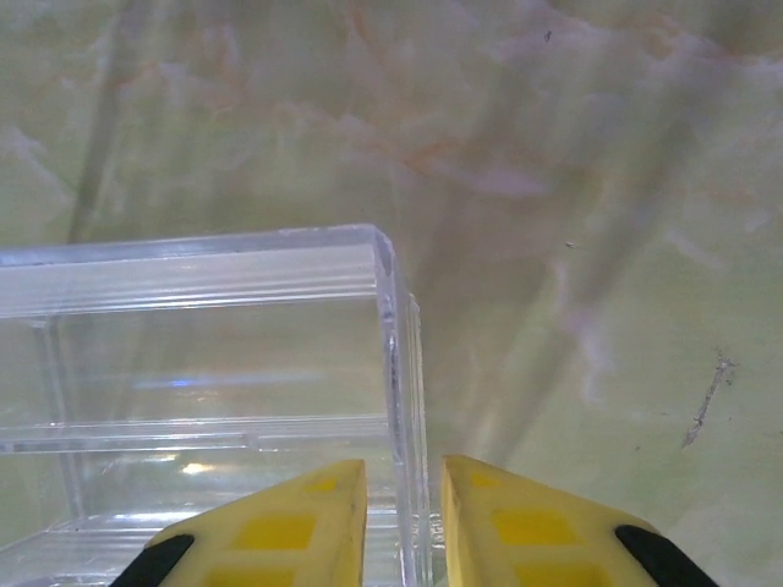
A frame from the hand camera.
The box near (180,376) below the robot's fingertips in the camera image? No.
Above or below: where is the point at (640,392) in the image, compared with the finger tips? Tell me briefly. In the image, the point at (640,392) is above the finger tips.
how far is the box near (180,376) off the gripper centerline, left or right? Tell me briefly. Approximately 63 millimetres left.
